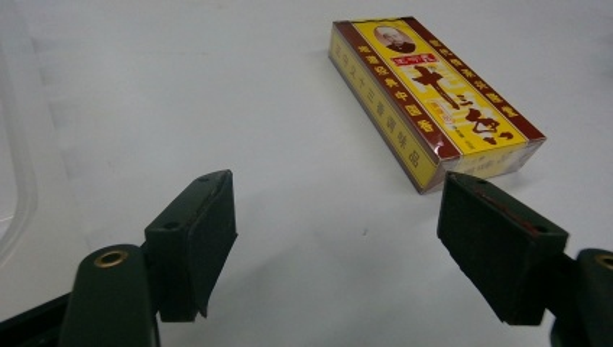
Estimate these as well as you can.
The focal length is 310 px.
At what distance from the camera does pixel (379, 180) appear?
roughly 14.7 cm
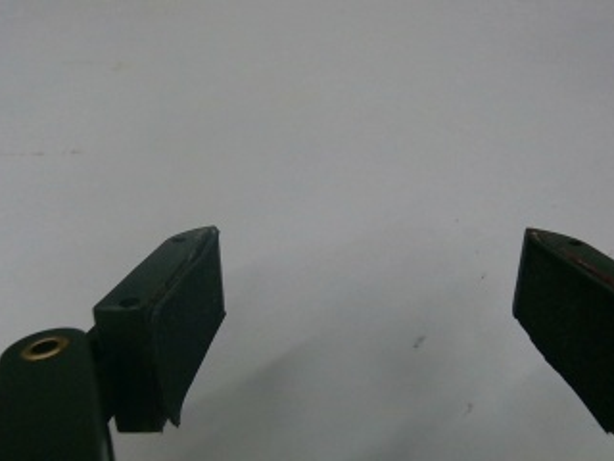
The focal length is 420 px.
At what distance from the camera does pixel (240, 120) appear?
roughly 19.3 cm
